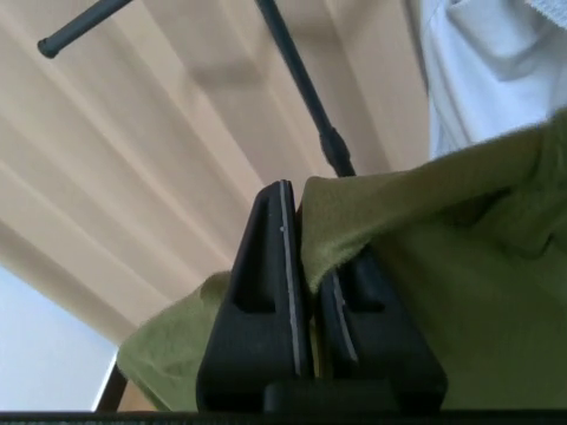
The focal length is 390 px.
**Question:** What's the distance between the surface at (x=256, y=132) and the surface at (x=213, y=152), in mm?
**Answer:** Roughly 144mm.

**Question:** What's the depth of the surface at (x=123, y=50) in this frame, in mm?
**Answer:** The surface at (x=123, y=50) sits about 771mm away.

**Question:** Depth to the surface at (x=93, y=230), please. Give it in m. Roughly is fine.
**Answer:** 1.20m or so.

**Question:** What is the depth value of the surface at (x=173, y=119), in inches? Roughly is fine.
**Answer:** Depth: 35in.

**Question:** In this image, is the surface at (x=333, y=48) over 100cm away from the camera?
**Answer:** no

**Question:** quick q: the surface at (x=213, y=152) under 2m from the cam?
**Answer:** yes

